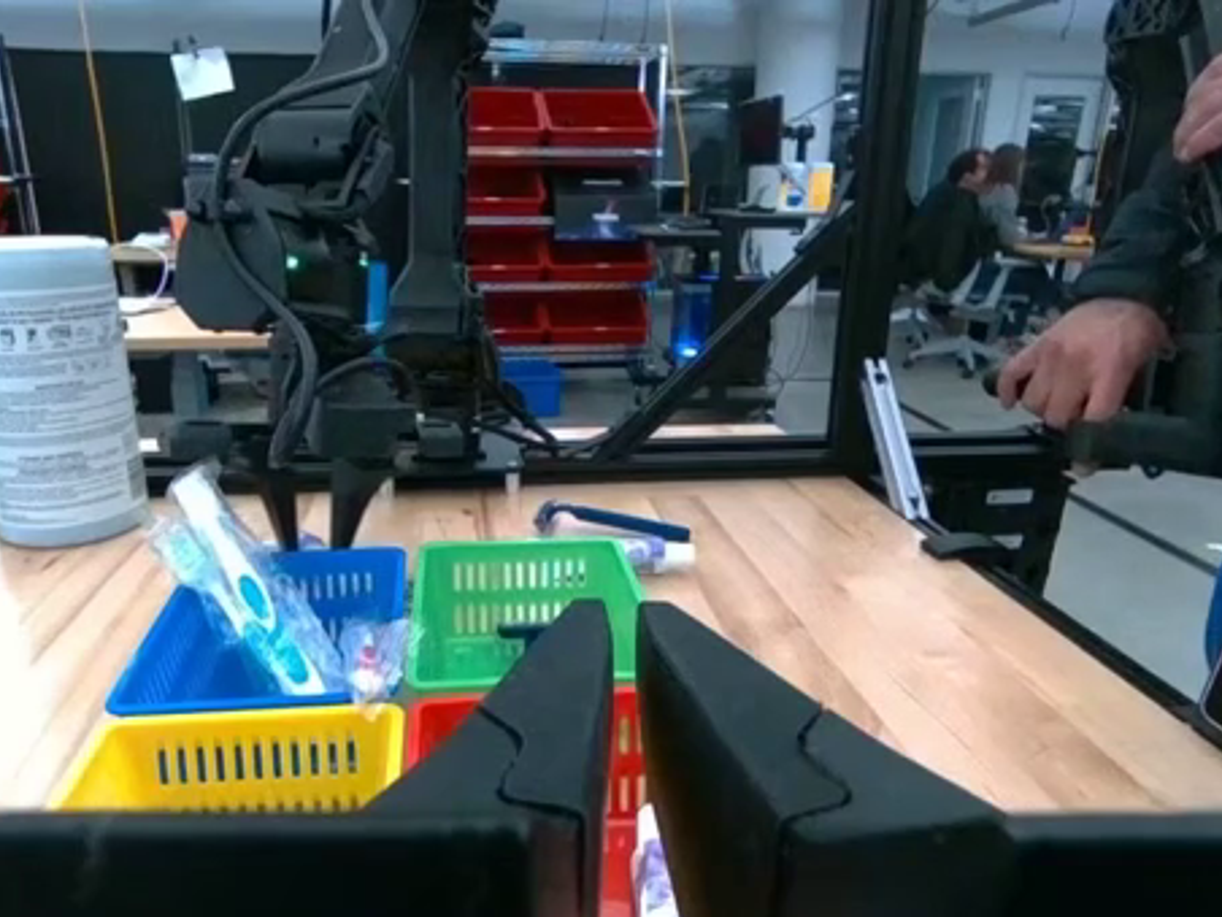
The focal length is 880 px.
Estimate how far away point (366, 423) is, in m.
0.48
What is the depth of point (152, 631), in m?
0.39
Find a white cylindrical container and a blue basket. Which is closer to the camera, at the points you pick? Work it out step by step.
White cylindrical container: pixel (31, 285), depth ≈ 57.4 cm
Blue basket: pixel (193, 674), depth ≈ 39.4 cm
Depths: 39.4 < 57.4
Answer: blue basket
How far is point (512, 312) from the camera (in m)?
3.99
